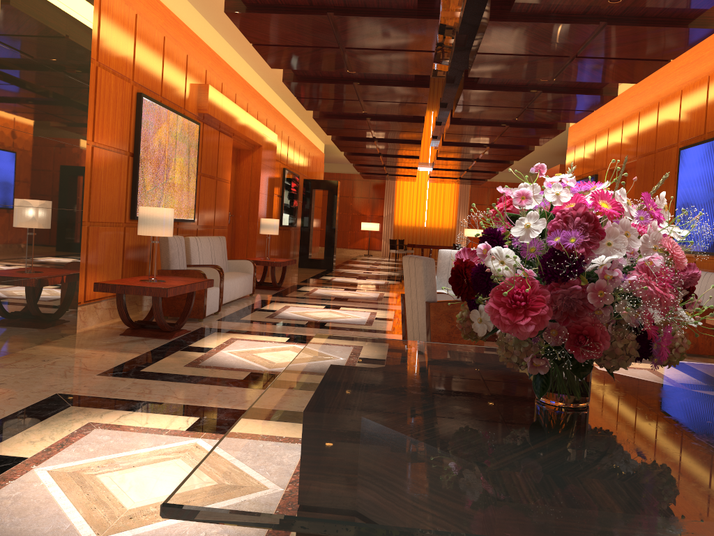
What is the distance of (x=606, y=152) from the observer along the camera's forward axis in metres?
12.0

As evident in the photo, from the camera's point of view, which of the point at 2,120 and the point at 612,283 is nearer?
the point at 612,283

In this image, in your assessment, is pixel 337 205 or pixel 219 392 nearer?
pixel 219 392

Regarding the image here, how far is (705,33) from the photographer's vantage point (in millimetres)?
5993

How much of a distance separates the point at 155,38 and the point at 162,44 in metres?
0.19

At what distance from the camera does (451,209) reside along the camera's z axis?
28316 mm

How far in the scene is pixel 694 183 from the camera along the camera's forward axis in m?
8.06

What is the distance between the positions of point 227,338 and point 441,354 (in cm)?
431

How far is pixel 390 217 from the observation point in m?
28.5

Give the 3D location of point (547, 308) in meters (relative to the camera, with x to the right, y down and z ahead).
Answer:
(0.44, 0.15, 1.42)

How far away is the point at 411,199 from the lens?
93.6ft

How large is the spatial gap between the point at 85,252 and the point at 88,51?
1940 millimetres

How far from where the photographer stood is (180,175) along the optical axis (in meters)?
8.42

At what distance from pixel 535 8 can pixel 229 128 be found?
5970 mm

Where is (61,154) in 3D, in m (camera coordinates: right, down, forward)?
(-2.64, -0.79, 5.52)

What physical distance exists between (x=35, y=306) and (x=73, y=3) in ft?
8.92

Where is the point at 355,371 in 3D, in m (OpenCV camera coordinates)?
(0.00, 0.39, 1.89)

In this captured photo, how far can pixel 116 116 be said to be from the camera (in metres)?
6.60

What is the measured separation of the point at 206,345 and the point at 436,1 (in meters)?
4.00

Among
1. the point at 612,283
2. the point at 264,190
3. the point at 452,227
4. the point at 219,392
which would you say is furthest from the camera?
the point at 452,227

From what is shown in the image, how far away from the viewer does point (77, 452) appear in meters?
3.03

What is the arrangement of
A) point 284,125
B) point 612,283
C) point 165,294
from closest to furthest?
point 612,283 < point 165,294 < point 284,125

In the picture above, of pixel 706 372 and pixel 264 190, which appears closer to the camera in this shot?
pixel 706 372
